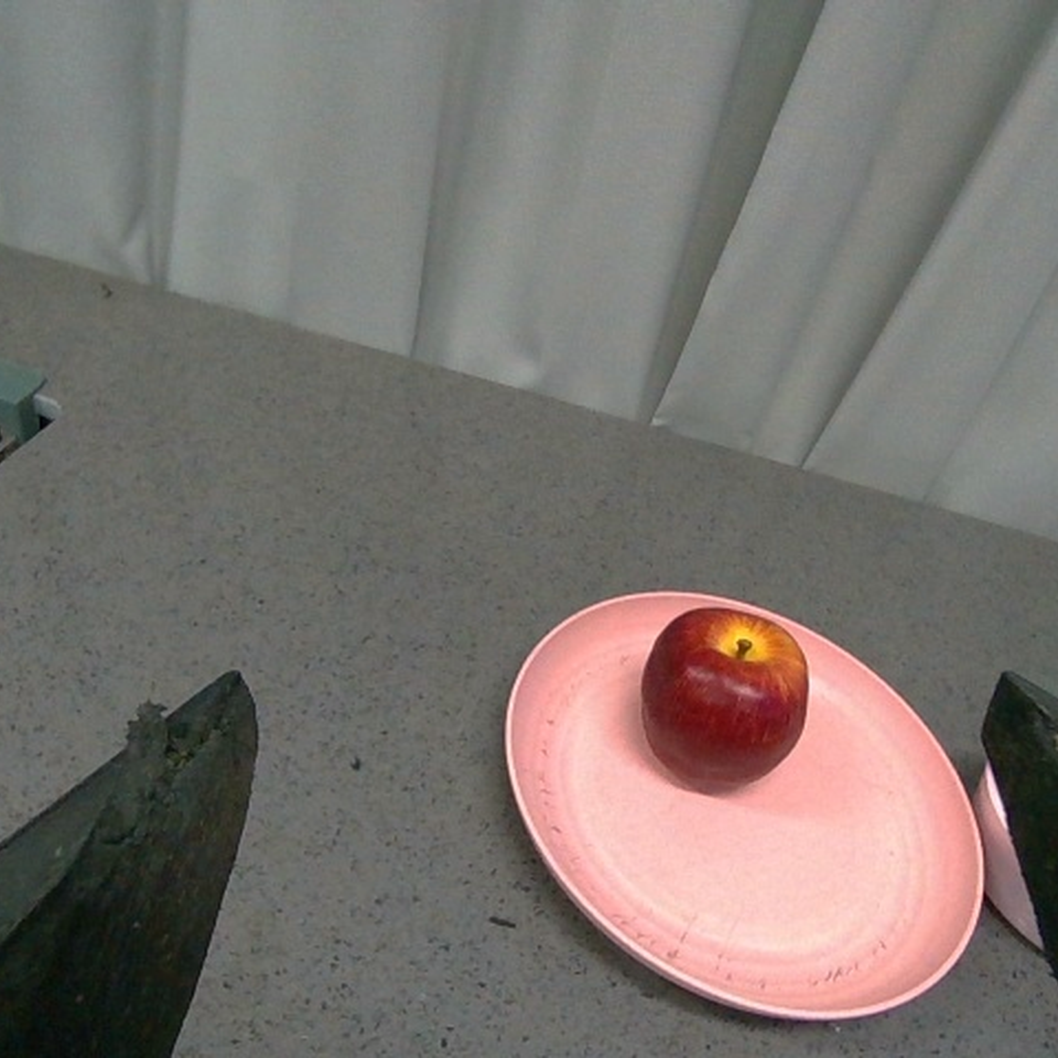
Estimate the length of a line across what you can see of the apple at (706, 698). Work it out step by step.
Actual size ≈ 7.2 cm
Edges: (642, 698), (807, 698)
Apparent size = 807 - 642 = 165 px
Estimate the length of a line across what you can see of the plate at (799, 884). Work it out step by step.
Actual size ≈ 22.1 cm
Edges: (524, 661), (963, 953)
Apparent size = √((963 - 524)² + (953 - 661)²) = 527 px
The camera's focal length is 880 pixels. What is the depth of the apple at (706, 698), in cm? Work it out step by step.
Depth = focal length · actual size / apparent size = 880 · 7.2 / 165 = 38.4 cm
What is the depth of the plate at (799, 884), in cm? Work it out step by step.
Depth = focal length · actual size / apparent size = 880 · 22.1 / 527 = 36.9 cm
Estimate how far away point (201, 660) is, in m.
0.425
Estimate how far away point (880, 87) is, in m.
0.535
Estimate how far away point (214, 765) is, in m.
0.086
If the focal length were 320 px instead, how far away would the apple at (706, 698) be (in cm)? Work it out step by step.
Depth = focal length · actual size / apparent size = 320 · 7.2 / 165 = 14.0 cm
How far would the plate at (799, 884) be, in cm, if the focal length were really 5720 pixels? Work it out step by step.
Depth = focal length · actual size / apparent size = 5720 · 22.1 / 527 = 239.9 cm
